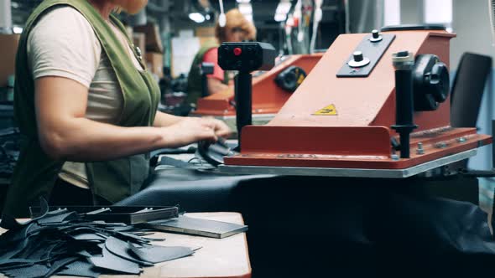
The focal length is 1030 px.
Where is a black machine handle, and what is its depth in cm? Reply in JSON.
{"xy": [244, 78], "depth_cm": 259.5}
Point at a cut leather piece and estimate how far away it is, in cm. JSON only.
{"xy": [159, 253], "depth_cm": 197.7}
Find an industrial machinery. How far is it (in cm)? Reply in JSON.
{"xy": [262, 91], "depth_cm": 432.6}
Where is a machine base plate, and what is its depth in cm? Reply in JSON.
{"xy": [350, 172], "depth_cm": 234.0}
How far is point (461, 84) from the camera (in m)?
4.873
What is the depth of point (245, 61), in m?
2.577
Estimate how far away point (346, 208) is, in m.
2.472
